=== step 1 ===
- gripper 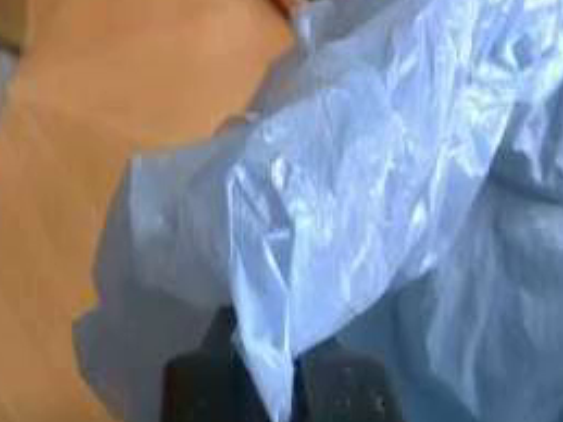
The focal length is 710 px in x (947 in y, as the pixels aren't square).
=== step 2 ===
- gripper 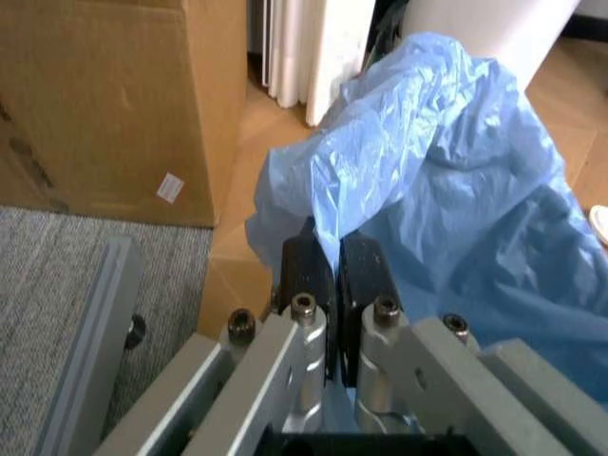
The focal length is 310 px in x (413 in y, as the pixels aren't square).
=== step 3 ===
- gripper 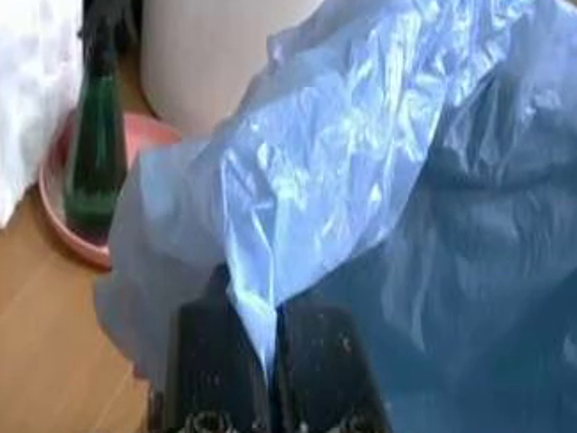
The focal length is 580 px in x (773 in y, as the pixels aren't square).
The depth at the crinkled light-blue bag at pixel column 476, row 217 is 0.198m.
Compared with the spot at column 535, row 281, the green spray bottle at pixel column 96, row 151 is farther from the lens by 0.394m.
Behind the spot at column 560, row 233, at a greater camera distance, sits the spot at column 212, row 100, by 0.566m.
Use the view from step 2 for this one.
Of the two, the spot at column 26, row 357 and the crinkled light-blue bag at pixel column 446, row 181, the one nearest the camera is the crinkled light-blue bag at pixel column 446, row 181.
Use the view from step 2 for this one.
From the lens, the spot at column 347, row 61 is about 0.698m away.
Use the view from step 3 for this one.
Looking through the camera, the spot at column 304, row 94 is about 0.129m away.
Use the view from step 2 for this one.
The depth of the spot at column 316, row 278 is 0.101m.
